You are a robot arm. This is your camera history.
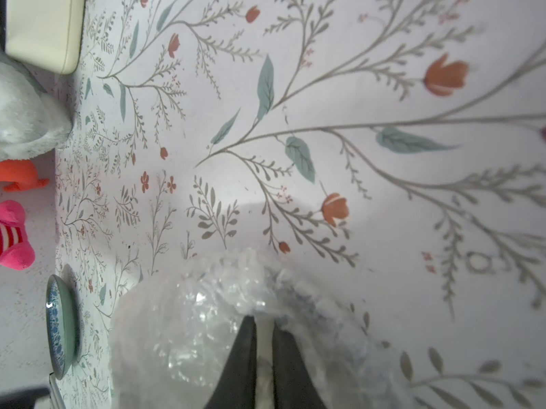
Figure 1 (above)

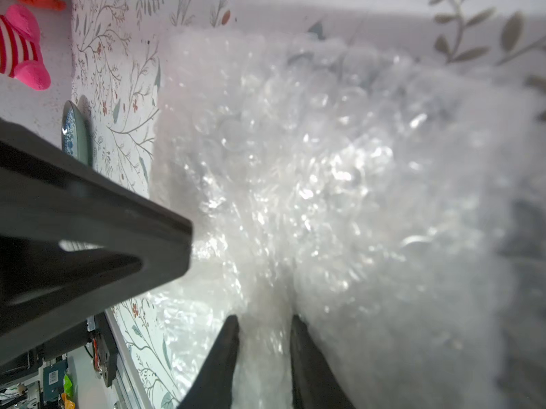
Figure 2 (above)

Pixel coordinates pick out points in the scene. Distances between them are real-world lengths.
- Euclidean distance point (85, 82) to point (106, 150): 151 millimeters
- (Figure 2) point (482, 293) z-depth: 66 millimeters
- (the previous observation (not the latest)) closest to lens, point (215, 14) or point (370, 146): point (370, 146)
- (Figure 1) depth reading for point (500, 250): 67 millimeters
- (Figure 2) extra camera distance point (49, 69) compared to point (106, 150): 126 millimeters
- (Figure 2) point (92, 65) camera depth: 318 millimeters
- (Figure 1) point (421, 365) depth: 79 millimeters
